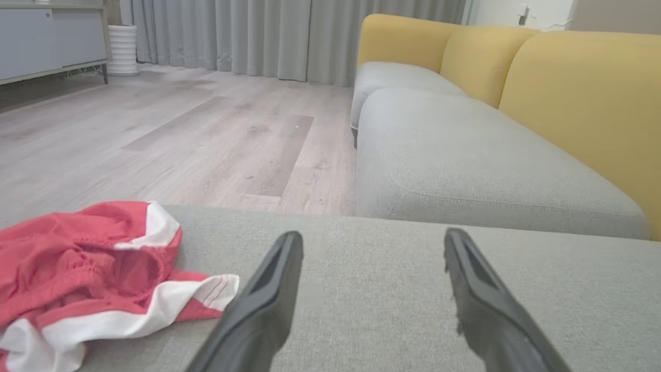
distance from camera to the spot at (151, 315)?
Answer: 0.8 ft
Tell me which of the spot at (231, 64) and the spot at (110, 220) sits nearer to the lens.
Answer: the spot at (110, 220)
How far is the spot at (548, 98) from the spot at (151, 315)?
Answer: 4.4 ft
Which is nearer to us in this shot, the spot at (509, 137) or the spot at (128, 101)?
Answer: the spot at (509, 137)
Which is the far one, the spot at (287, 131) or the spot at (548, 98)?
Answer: the spot at (287, 131)
